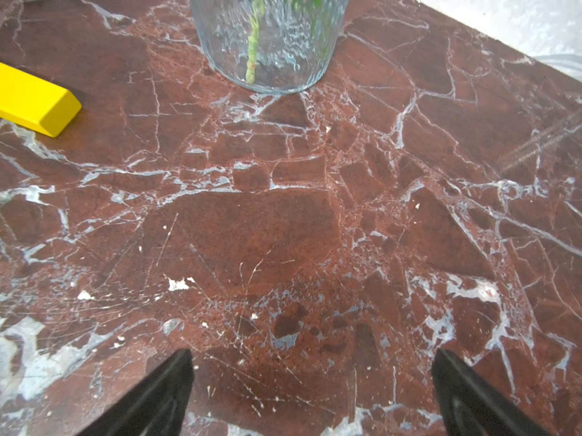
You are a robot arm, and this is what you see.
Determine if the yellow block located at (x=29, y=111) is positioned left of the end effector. Yes.
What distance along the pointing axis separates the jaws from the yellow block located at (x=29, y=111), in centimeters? Something like 10.5 cm.
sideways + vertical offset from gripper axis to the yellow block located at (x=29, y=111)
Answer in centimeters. Go 18.2 cm to the left and 7.5 cm up.
